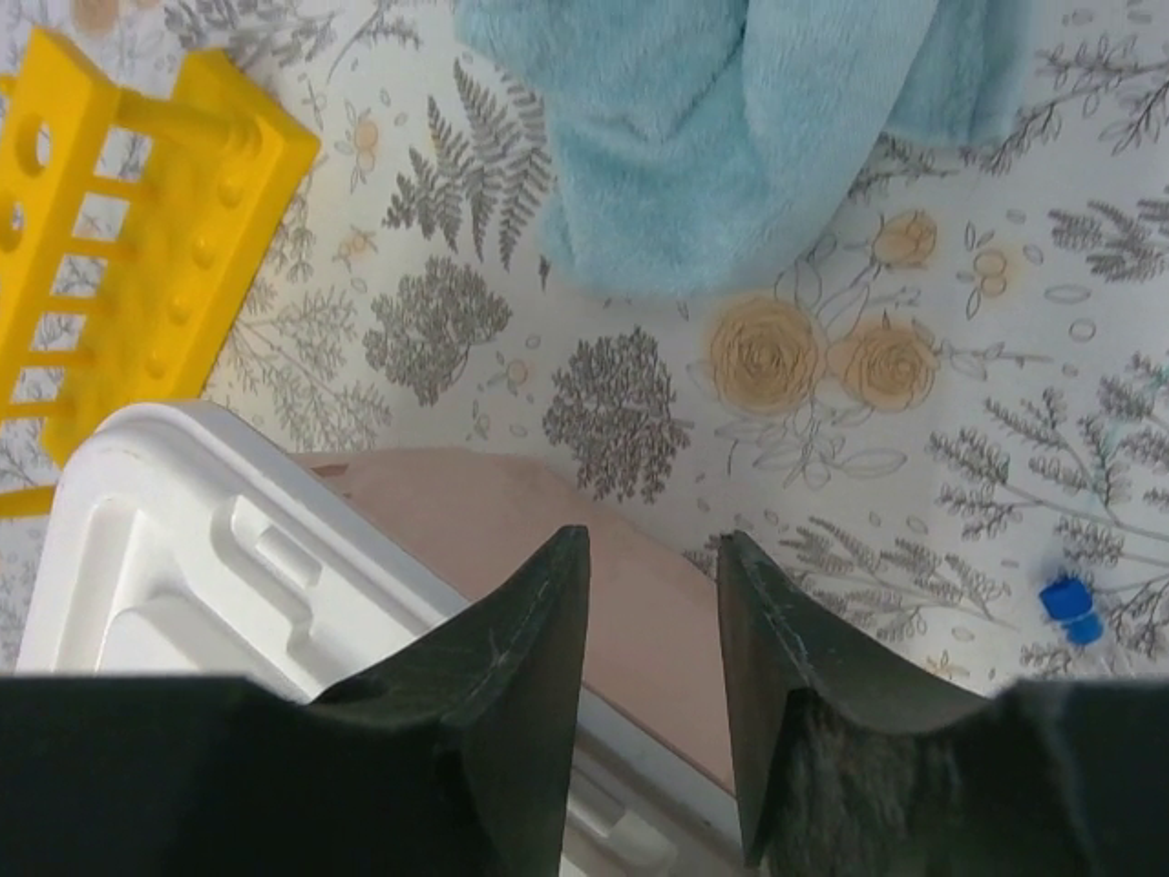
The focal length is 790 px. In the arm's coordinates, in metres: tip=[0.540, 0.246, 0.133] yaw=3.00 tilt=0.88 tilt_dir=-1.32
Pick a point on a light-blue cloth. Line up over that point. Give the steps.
Light-blue cloth: at (726, 101)
Spot straight below the gripper: (814, 472)
Offset right in the picture ≈ -0.024 m
Offset up in the picture ≈ 0.117 m
Picture right, in the arm's axes = (cos(yaw), sin(yaw)) = (cos(3.00), sin(3.00)) = (-0.990, 0.141)
Picture up, in the arm's axes = (-sin(yaw), cos(yaw)) = (-0.141, -0.990)
Move = offset right × picture right + offset up × picture up = -0.024 × (-0.990, 0.141) + 0.117 × (-0.141, -0.990) = (0.007, -0.119) m
New position = tip + move = (0.540, 0.246) + (0.007, -0.119) = (0.547, 0.127) m
Distance to move = √(0.007² + (-0.119)²) = 0.119 m
Lined up to begin with (within 0.02 m)? 0.119 ≥ 0.02, so no
